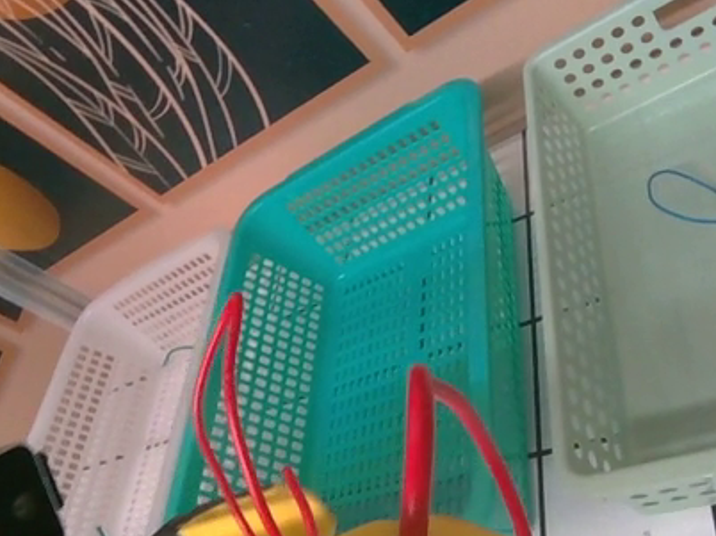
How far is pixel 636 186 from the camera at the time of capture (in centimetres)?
48.7

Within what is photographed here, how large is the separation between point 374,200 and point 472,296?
0.24 m

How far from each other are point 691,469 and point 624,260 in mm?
199

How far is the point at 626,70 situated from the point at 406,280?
0.782 ft

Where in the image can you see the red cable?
(415, 454)

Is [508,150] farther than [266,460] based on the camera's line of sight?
Yes

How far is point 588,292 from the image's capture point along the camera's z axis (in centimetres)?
42.6

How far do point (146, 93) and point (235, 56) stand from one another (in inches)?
4.14

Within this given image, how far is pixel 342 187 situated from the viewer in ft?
1.98

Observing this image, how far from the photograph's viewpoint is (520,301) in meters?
0.51

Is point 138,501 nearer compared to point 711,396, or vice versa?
point 711,396

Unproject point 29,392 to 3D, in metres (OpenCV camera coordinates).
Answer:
(-0.418, 0.159, 0.911)

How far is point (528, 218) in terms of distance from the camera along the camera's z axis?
550 mm

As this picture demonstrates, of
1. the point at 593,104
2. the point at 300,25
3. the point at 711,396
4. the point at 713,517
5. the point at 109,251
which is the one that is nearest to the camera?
the point at 713,517

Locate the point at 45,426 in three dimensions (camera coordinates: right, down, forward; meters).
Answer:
(-0.317, 0.161, 0.724)

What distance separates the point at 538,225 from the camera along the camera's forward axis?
418 mm

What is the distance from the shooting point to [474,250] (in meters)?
0.41

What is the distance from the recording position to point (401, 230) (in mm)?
621
